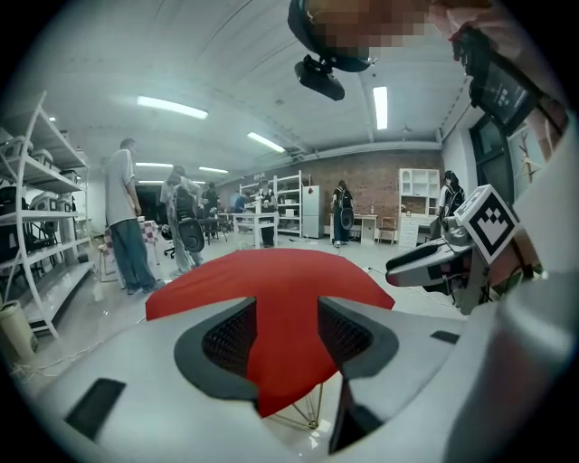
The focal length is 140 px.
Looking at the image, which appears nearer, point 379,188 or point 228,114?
point 228,114

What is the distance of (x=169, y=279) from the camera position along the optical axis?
1481 millimetres

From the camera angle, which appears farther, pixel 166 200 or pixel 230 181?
pixel 230 181

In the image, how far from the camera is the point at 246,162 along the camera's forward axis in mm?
4662

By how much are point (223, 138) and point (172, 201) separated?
2.833m

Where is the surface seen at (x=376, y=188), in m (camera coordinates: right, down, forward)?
(2.467, -1.161, 3.339)

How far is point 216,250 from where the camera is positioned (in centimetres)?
289.5

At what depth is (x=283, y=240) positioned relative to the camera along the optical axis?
378.7 cm

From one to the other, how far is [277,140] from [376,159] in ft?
9.479

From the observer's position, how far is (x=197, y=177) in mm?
5104

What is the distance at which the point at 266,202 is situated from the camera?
2.951 m

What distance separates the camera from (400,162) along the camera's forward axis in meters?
2.859

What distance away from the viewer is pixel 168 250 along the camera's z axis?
7.916 ft

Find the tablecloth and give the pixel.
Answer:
(280, 299)

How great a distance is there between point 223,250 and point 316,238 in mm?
2578

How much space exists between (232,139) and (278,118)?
1570 mm

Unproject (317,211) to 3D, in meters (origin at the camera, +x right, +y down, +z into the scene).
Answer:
(0.827, -0.544, 3.836)

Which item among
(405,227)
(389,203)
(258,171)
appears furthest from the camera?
(258,171)
